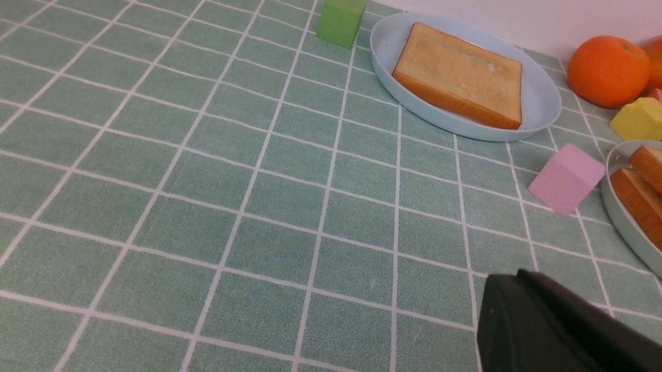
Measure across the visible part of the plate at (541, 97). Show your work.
Physical size ~ 17.9 cm
Opposite edges: (371, 34), (551, 124)
Apparent size = sqrt((551 - 371)**2 + (124 - 34)**2) = 201 px
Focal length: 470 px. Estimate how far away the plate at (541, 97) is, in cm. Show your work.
Distance from the camera = focal length * physical size / apparent size = 470 * 17.9 / 201 = 41.9 cm
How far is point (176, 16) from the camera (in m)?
0.400
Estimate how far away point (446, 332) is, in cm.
25.2
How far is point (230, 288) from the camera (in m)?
0.237
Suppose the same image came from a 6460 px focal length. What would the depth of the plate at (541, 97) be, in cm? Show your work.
Distance from the camera = focal length * physical size / apparent size = 6460 * 17.9 / 201 = 575.3 cm
